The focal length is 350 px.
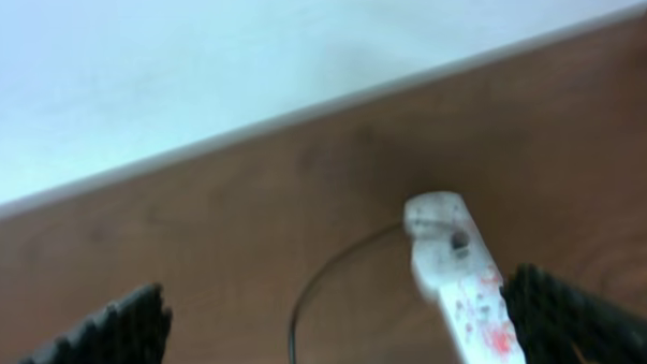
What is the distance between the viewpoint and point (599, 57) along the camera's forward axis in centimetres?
48.1

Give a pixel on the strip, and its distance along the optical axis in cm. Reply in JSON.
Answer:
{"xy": [454, 270], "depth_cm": 33.2}

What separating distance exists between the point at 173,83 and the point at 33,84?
15.4 centimetres

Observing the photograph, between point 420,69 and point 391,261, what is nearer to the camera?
point 391,261

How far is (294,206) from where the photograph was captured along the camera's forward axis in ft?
1.531

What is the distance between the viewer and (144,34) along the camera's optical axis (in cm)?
38.9

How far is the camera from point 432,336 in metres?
0.359

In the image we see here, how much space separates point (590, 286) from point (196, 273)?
0.446 metres

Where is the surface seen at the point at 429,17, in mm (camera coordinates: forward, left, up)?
(452, -139, 215)

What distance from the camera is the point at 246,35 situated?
0.419 metres

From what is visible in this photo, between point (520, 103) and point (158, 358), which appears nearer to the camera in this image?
point (158, 358)

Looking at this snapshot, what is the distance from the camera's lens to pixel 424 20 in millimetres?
455

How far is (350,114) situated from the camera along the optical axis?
523 millimetres

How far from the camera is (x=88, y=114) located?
46.0 centimetres

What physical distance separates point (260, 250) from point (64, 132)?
317 mm

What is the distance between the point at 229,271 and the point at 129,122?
25.5cm

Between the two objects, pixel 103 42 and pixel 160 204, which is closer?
pixel 103 42

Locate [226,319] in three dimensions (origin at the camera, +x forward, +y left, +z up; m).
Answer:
(0.412, 0.114, -0.163)
